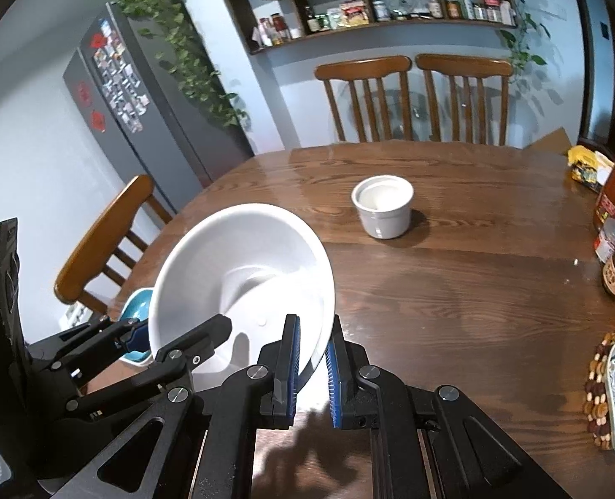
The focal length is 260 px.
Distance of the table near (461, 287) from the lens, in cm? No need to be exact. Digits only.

27

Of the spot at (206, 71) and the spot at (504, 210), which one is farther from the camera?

spot at (206, 71)

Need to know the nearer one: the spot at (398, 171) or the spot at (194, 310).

spot at (194, 310)

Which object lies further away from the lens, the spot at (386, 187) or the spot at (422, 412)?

spot at (386, 187)

